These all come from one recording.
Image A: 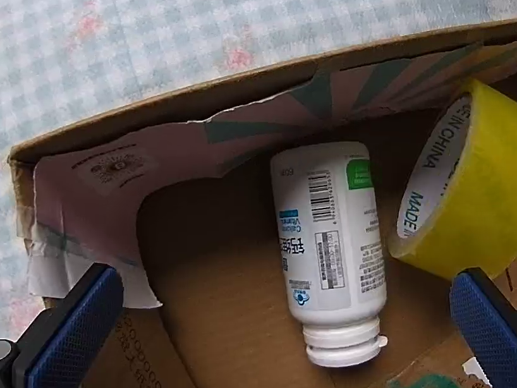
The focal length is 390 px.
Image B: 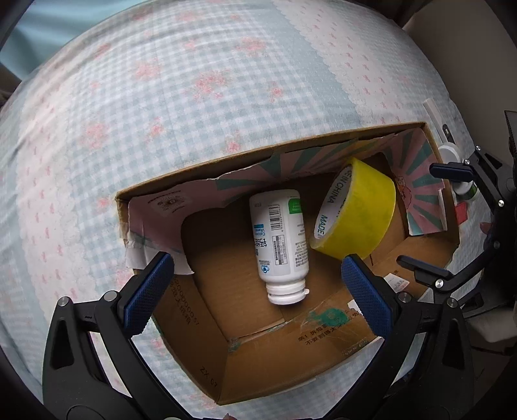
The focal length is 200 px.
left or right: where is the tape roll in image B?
Right
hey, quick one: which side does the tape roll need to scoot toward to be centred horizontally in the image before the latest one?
Left
